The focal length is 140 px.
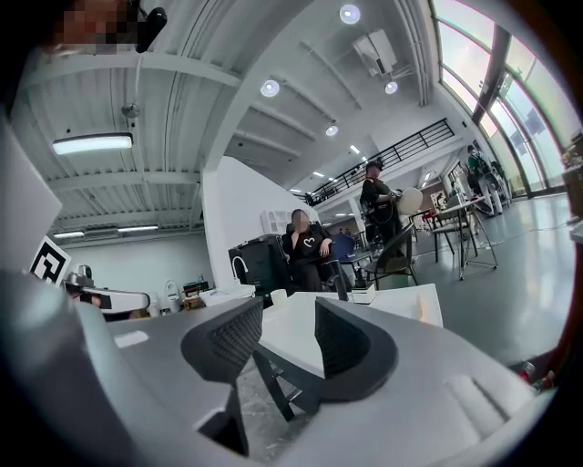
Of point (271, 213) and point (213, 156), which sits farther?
point (271, 213)

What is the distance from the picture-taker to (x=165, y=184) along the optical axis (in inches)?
87.75

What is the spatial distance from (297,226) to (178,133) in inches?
82.76

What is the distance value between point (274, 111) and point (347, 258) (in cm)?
594.1

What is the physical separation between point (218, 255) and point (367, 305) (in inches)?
71.80

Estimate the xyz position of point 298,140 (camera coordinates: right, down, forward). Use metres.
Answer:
(0.547, -4.634, 6.294)

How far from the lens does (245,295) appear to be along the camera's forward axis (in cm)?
118.4

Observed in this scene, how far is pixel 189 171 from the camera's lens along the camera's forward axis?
2.164m

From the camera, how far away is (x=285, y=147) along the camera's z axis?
6575mm

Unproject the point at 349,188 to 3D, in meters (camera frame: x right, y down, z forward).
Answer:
(2.731, -1.876, 5.661)

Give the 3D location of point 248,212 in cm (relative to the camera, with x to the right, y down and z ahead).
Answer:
(-96.1, -45.5, 327.4)

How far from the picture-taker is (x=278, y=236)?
2024 mm

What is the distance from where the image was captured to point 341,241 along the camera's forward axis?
1975mm

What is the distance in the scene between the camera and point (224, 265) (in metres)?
1.768

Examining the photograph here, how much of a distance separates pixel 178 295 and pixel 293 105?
8215mm

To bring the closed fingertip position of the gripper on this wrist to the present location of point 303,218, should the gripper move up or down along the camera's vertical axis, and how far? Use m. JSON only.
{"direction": "up", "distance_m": 0.191}

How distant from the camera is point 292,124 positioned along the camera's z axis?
517.9cm

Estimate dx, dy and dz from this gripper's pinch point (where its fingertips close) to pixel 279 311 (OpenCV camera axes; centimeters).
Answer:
(-3.3, 32.8, 48.9)

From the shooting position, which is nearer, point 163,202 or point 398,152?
point 163,202

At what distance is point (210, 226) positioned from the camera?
1.806 meters

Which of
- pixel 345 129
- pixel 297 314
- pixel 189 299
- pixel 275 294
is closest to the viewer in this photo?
pixel 297 314

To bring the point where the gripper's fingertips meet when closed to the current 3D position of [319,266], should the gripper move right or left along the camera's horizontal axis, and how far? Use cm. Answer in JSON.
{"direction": "right", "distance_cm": 33.5}

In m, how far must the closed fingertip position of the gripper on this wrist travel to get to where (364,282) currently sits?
0.473

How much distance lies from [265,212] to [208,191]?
65.91 inches

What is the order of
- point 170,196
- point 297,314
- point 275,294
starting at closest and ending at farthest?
point 297,314, point 275,294, point 170,196

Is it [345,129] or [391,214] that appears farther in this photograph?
[345,129]

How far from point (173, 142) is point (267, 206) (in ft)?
8.518
